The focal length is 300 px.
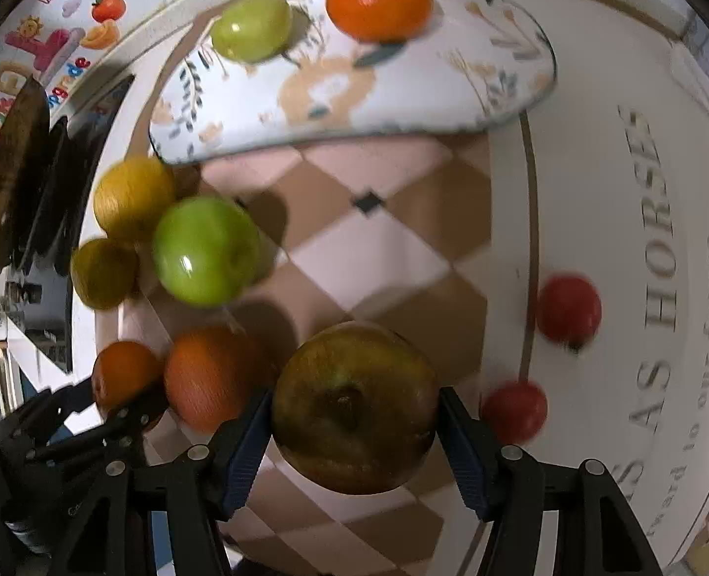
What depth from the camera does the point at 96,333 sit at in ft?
0.69

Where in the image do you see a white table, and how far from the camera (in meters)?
(602, 225), 0.115 meters

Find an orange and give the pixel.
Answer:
(378, 6)

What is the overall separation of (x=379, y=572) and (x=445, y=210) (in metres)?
0.22

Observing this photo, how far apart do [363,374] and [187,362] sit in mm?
79

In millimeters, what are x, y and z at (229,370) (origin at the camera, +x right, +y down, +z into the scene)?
(-53, 34, 117)

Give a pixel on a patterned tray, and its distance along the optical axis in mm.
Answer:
(355, 102), 148 mm

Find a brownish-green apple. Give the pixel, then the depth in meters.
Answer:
[355,408], 0.084 meters

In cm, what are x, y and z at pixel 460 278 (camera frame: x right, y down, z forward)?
(4.9, -0.5, 13.4)

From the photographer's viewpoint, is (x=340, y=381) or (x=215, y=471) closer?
(x=215, y=471)

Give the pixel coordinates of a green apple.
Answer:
(252, 25)

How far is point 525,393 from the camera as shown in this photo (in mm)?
105

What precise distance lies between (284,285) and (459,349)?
9.4 centimetres

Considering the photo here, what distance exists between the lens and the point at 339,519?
13.8cm

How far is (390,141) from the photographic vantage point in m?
0.15

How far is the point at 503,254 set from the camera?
0.425ft

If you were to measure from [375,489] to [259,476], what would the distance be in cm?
10.6

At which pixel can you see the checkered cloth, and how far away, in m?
(370, 254), 0.146 m

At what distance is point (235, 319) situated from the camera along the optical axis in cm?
16.5

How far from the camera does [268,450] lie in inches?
6.03

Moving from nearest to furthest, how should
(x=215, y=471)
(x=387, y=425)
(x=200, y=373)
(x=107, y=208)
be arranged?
(x=215, y=471)
(x=387, y=425)
(x=200, y=373)
(x=107, y=208)

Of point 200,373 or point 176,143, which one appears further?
point 176,143

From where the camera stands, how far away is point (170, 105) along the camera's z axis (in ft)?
0.58
